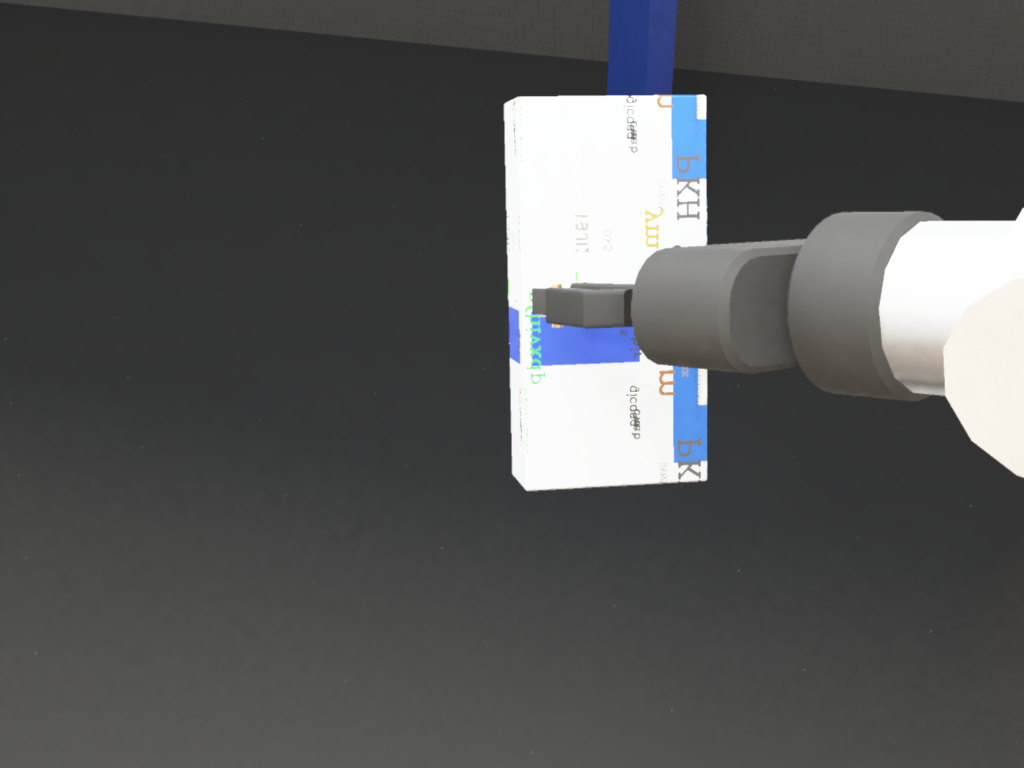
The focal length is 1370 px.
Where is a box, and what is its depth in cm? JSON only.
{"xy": [600, 228], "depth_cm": 63.2}
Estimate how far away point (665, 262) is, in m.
0.54
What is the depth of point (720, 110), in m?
2.97
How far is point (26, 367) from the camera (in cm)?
228.8
